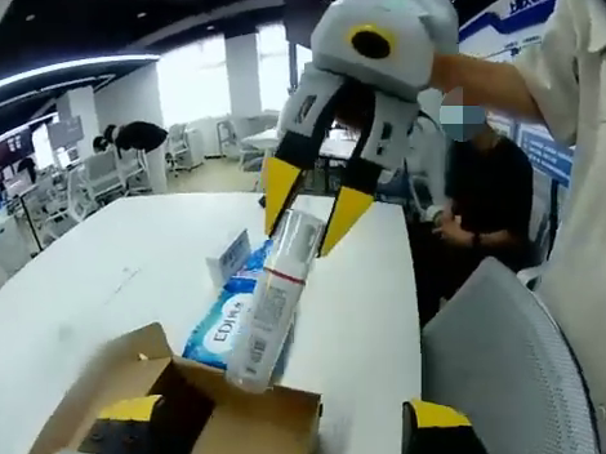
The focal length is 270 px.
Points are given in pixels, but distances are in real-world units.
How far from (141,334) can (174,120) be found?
5221mm

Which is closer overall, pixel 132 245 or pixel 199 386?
pixel 199 386

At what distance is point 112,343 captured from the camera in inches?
10.73

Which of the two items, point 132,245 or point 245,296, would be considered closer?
point 245,296

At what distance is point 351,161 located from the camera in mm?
175

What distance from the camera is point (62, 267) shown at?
1.798 feet

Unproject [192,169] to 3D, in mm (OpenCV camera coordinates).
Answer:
(-1855, -1043, 4341)

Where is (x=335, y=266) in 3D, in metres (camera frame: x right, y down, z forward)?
(0.063, 0.074, 0.513)

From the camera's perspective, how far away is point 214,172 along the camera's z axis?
158.32 inches

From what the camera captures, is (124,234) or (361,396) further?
(124,234)

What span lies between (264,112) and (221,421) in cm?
464.0

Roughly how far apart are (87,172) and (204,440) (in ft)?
10.246

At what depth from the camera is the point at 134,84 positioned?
418.3cm

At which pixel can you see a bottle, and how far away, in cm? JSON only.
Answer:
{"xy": [273, 298], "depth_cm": 15.6}

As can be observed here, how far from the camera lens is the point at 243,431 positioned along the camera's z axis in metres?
0.228

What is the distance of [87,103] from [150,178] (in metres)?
3.209

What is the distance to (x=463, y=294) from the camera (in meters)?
0.316

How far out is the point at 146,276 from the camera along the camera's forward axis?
49.6 cm
